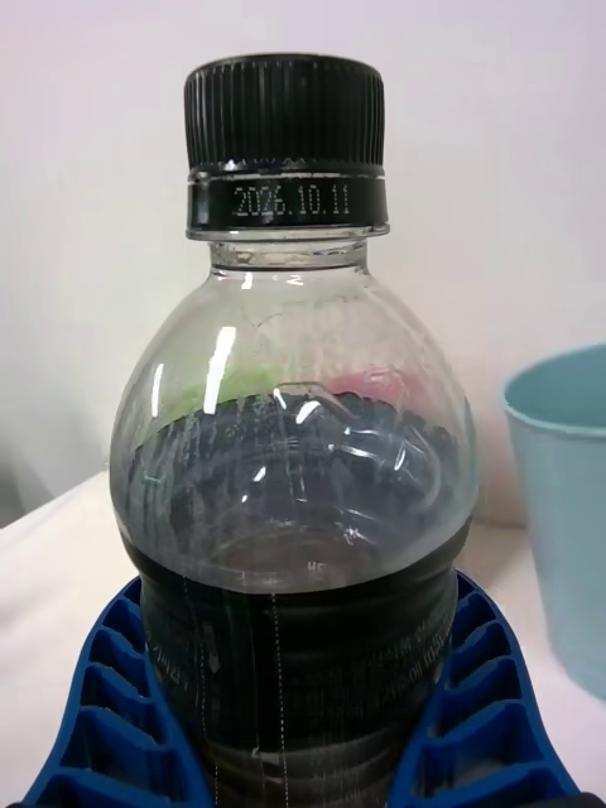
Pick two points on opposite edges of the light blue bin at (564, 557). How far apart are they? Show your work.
True size ≈ 23.4 cm
Opposite edges: (555, 357), (555, 653)
Size in the image = 653 - 357 = 296 px
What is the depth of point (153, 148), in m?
0.663
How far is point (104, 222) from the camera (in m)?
0.798
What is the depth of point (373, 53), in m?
0.445
